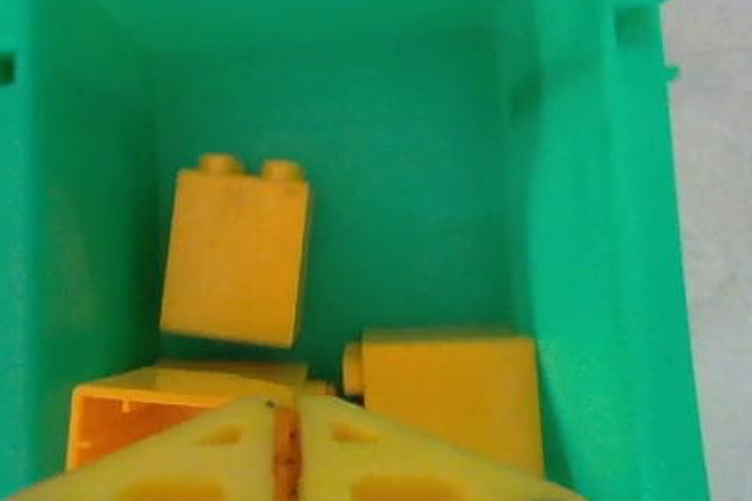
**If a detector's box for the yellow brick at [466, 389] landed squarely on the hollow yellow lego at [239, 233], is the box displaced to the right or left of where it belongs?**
left

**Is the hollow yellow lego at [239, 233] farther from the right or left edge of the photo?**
right

